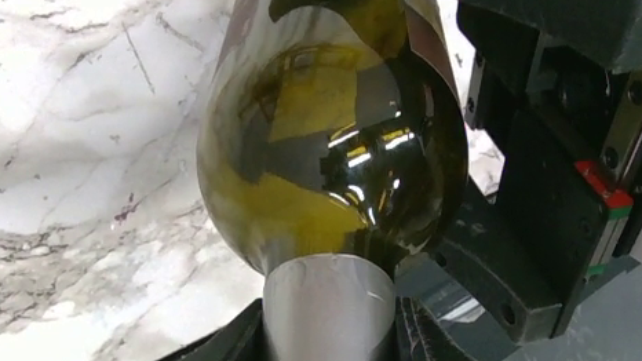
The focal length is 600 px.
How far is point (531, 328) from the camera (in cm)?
18.8
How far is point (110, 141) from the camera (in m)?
0.265
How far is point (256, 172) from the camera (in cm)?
14.0
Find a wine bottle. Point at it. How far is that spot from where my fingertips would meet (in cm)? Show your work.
Where the fingertips would meet: at (332, 310), depth ≈ 14.9 cm
Wine bottle: at (334, 134), depth ≈ 13.7 cm
Forward = object depth − fingertip depth = 13.7 − 14.9 = -1.2 cm
Right of the fingertips ≈ 0.1 cm
Down from the fingertips ≈ -4.2 cm
Straight-line distance = √(forward² + right² + down²) = √((-1.2)² + 0.1² + (-4.2)²) = 4.4 cm
